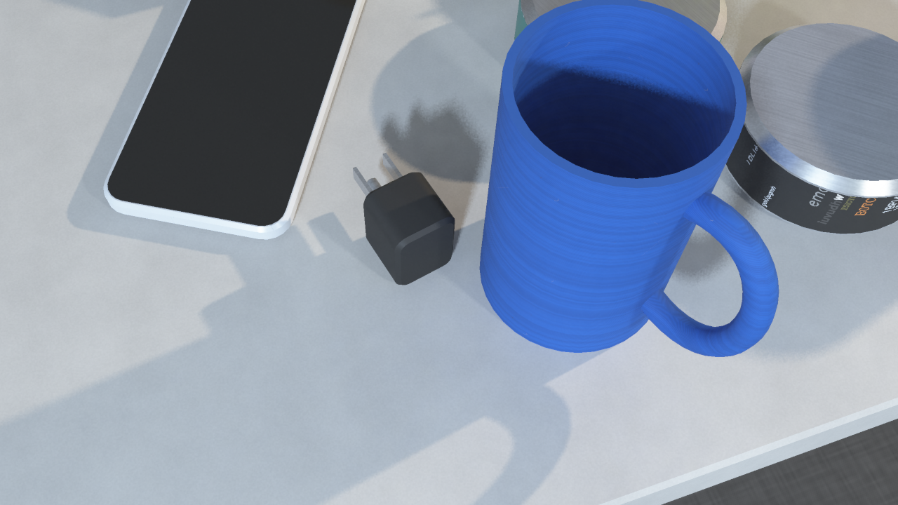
(1) Distance from the point at <203, 160> to the can at pixel <821, 128>?
Solution: 0.236 m
(2) How long would a straight line from the mug at pixel <605, 231> to the charger at pixel <406, 224> be?
Solution: 0.084 m
(3) What's the distance to the mug at pixel <605, 231> from the camera position?
Solution: 0.269 m
